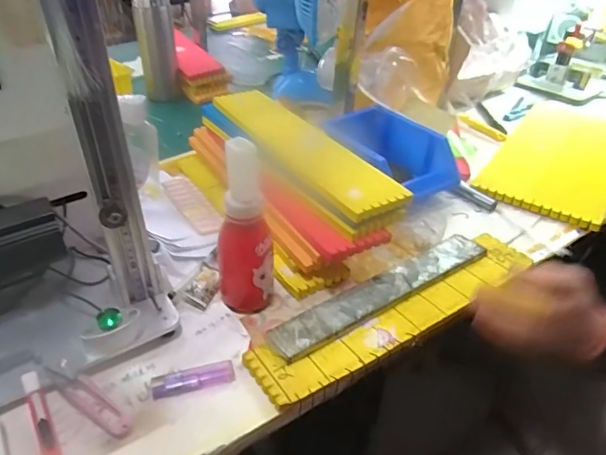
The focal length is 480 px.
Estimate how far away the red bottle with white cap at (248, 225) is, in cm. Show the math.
Edge pixels: (246, 139), (245, 313)
True size: about 17.6 cm
Size in the image = sqrt((246 - 245)^2 + (313 - 139)^2) = 174 px
Distance = focal length * true size / size in the image = 480 * 17.6 / 174 = 48.6 cm
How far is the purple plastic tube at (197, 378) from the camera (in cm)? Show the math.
Edge pixels: (149, 389), (233, 369)
True size: about 8.2 cm
Size in the image = sqrt((233 - 149)^2 + (389 - 369)^2) = 86 px
Distance = focal length * true size / size in the image = 480 * 8.2 / 86 = 45.8 cm
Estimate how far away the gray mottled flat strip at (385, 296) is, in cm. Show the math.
Edge pixels: (272, 351), (473, 240)
True size: about 24.6 cm
Size in the image = sqrt((473 - 272)^2 + (351 - 240)^2) = 230 px
Distance = focal length * true size / size in the image = 480 * 24.6 / 230 = 51.3 cm
